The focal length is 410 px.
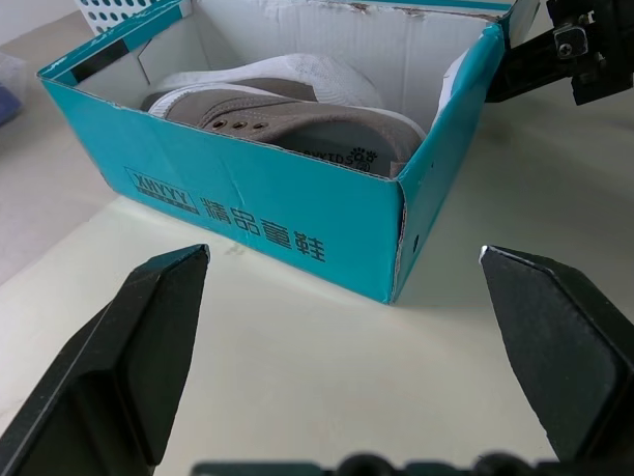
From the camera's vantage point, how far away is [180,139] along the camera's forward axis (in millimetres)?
199

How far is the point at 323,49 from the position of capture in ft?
0.995

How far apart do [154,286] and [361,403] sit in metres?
0.141

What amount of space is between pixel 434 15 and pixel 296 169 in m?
0.161

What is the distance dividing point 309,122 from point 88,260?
17.1cm

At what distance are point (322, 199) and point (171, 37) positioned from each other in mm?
229

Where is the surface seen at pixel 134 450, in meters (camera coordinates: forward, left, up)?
(0.067, 0.031, -0.036)

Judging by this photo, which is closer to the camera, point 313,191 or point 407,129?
point 313,191

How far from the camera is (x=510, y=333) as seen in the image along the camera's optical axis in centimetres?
9.0

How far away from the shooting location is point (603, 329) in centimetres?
6.5

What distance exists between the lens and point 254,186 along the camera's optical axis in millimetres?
198

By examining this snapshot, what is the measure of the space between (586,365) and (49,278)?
0.952 ft

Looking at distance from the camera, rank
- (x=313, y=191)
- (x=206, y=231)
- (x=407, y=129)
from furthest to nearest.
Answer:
(x=206, y=231) → (x=407, y=129) → (x=313, y=191)

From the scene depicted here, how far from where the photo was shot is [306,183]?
175 millimetres

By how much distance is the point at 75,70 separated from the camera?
0.251 meters

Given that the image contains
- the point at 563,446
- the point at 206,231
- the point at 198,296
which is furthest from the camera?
the point at 206,231

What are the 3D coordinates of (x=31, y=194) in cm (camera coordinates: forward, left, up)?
(31.7, 22.7, 3.5)

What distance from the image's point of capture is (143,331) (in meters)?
0.065

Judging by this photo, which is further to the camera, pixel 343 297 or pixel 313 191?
pixel 343 297

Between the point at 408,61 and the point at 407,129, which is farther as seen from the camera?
the point at 408,61

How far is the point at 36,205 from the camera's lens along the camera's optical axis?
0.307m

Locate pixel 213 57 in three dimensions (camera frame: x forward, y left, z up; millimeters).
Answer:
(350, 89, 157)

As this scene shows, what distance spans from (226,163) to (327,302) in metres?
0.091
